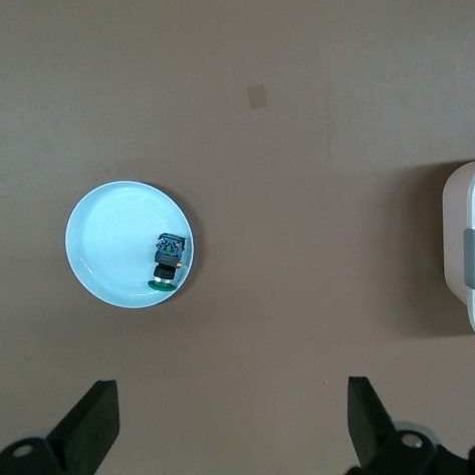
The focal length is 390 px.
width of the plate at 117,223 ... 7 inches
